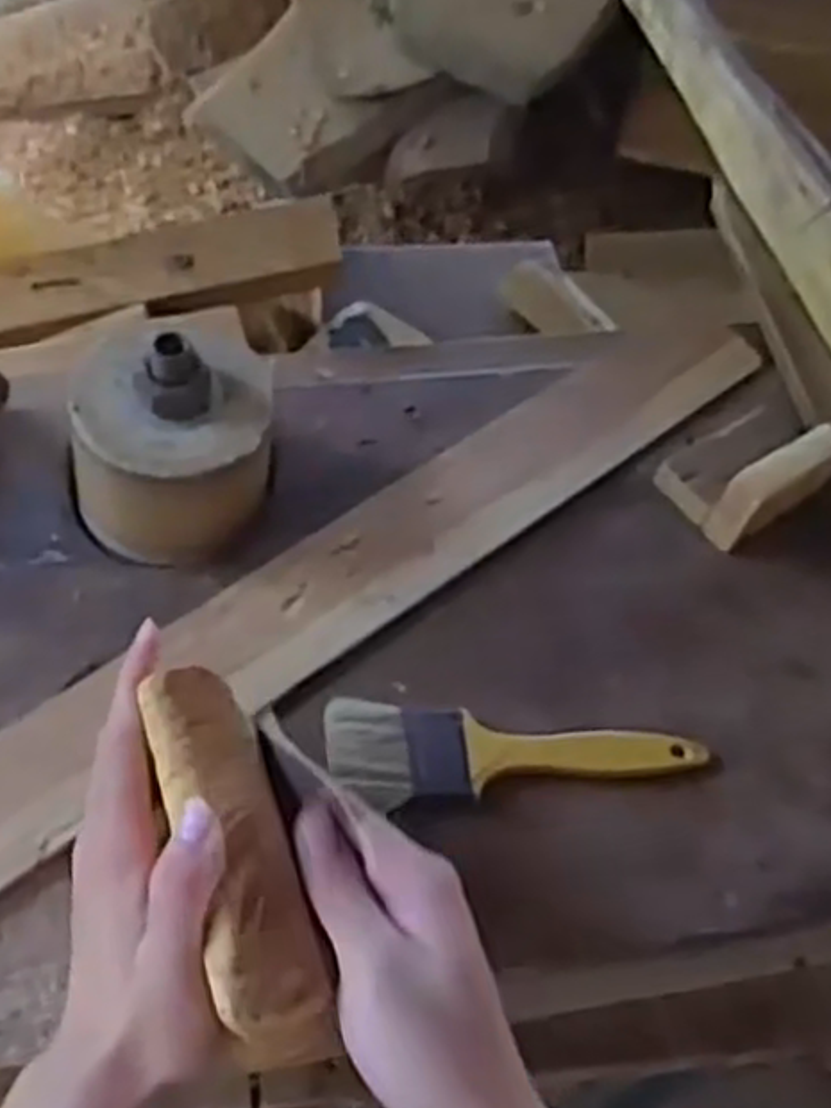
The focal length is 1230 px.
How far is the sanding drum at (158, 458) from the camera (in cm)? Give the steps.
Opposite edges: (164, 319), (164, 566)
True span parallel to the image plane ≈ 12.4 cm
Span in the image = 566 - 319 = 247 px
Distance = focal length × true span / span in the image = 1230 × 12.4 / 247 = 61.7 cm
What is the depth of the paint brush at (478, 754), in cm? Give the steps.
Opposite edges: (324, 723), (708, 763)
True span parallel to the image plane ≈ 18.0 cm
Span in the image = √((708 - 324)² + (763 - 723)²) = 386 px
Distance = focal length × true span / span in the image = 1230 × 18.0 / 386 = 57.4 cm
